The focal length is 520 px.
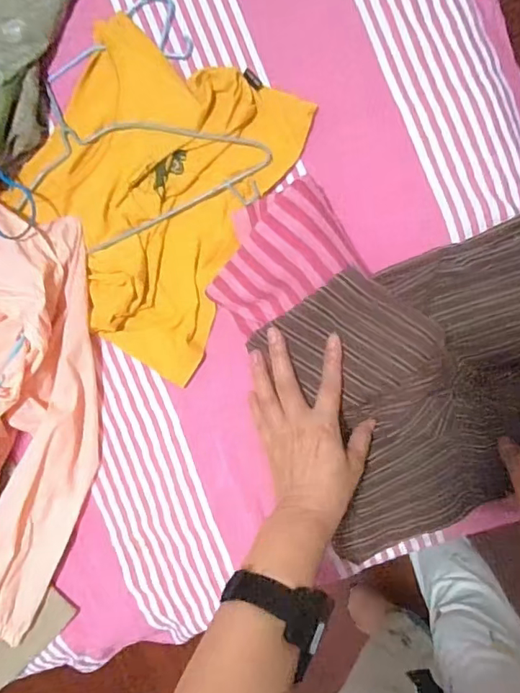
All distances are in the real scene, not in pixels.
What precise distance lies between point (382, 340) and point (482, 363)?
0.12 m

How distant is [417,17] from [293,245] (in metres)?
0.26

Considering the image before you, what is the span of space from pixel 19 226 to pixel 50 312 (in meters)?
0.09

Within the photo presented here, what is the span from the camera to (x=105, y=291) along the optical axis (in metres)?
0.56

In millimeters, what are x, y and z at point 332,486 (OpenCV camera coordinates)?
(58, 113, 399)

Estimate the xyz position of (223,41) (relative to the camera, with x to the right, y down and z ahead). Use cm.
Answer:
(-3.5, -30.4, 56.0)

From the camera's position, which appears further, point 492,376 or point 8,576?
point 8,576

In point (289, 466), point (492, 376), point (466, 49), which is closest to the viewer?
point (289, 466)

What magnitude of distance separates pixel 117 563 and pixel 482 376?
1.408 ft

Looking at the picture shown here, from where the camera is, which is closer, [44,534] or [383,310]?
[383,310]

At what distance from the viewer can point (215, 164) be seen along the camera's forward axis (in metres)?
0.55

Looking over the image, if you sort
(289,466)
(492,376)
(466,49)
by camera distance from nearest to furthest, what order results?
(289,466), (492,376), (466,49)

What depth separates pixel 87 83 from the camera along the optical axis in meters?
0.58

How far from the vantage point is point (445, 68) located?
52.1cm

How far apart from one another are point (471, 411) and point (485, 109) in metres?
0.29

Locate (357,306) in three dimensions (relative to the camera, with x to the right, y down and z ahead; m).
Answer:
(0.082, -0.032, 0.431)

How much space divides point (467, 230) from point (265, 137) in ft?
0.72

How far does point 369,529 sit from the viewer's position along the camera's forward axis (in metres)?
0.47

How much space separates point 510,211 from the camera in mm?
506

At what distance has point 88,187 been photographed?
57.3 centimetres

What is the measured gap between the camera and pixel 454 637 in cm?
55.5

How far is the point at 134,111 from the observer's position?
22.09 inches
